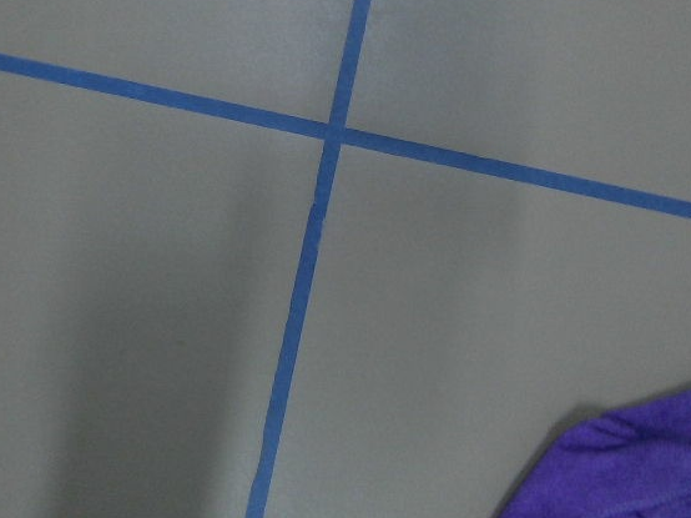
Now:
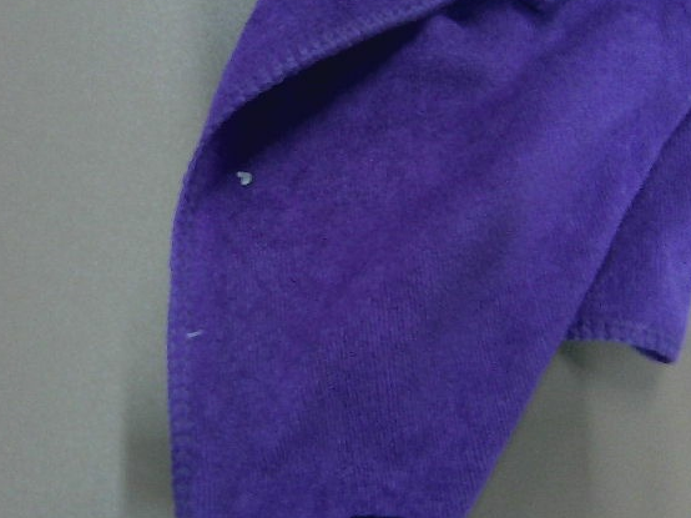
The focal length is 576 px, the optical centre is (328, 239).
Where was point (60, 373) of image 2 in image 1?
out of view
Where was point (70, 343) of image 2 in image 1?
out of view
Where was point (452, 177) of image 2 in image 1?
out of view
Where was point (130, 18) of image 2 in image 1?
[440, 489]
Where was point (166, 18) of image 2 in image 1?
[458, 491]
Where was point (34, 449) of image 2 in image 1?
out of view
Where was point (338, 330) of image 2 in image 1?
out of view
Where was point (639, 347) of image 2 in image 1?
out of view
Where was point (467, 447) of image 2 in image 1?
out of view
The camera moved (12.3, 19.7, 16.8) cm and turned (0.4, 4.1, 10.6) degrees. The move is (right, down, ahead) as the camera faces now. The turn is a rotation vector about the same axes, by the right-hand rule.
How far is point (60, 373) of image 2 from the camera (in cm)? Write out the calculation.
Match in image 1: out of view, so can't triangulate
Depth ≈ 15.6 cm
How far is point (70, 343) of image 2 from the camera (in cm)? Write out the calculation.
Match in image 1: out of view, so can't triangulate
Depth ≈ 15.7 cm
